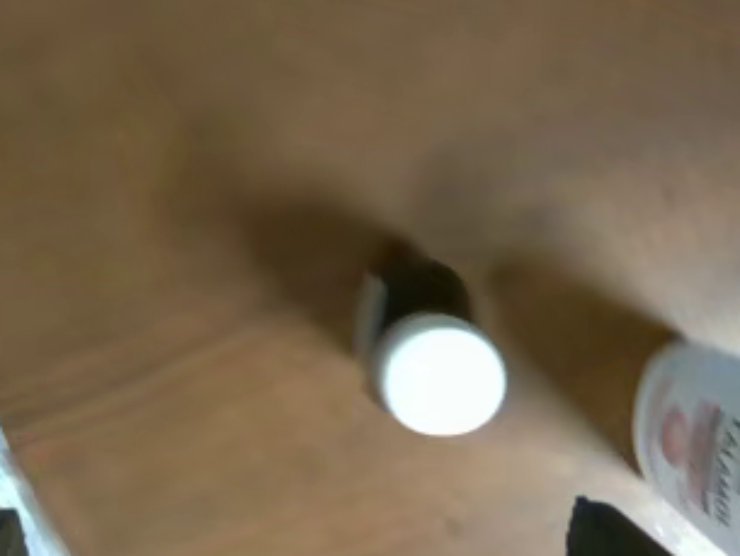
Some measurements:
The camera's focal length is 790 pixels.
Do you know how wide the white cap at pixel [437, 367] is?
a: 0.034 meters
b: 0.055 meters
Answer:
a
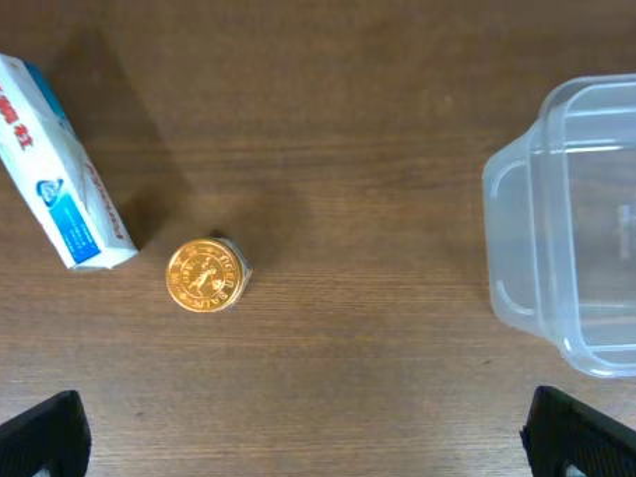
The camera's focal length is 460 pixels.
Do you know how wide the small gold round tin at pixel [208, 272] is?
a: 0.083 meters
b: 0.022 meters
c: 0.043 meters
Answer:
c
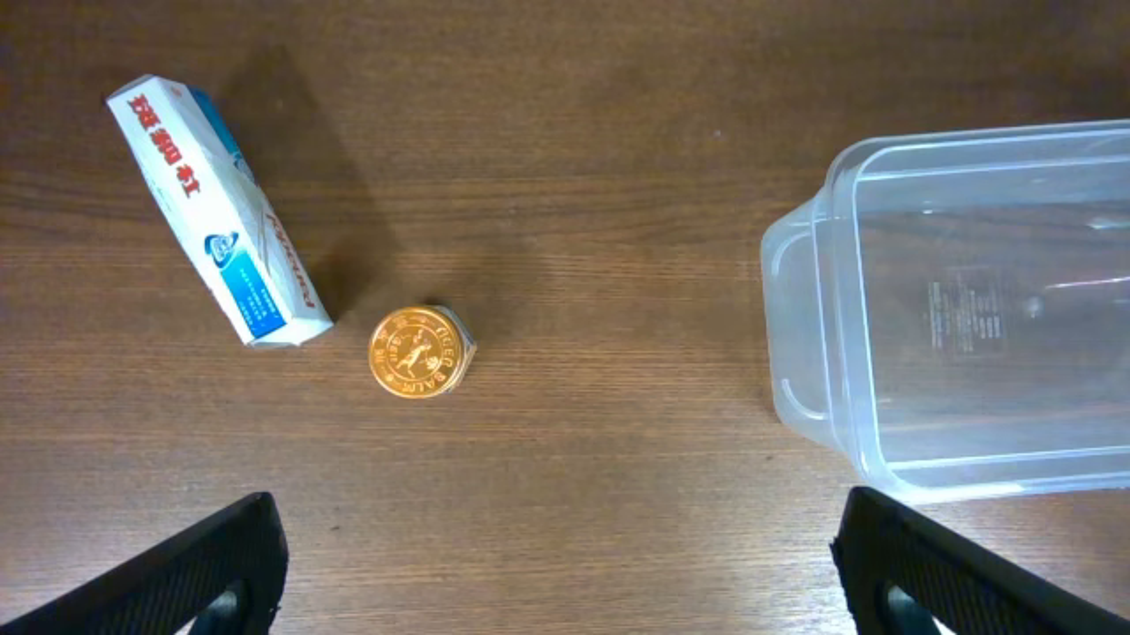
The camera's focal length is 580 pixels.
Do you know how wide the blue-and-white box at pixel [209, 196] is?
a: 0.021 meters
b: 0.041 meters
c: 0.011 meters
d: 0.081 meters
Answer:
b
